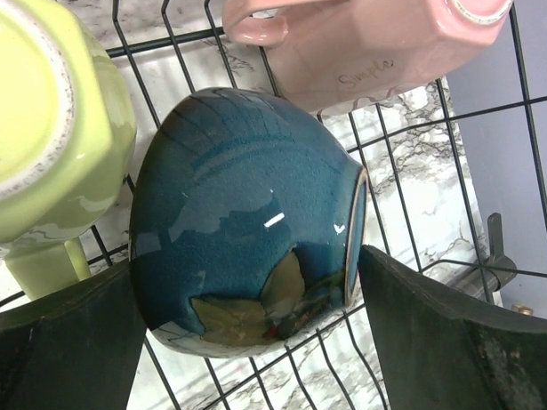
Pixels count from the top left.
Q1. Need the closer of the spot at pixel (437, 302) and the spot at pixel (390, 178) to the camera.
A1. the spot at pixel (437, 302)

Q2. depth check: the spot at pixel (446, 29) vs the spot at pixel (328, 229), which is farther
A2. the spot at pixel (446, 29)

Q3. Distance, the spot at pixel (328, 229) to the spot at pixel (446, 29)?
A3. 9.7 centimeters

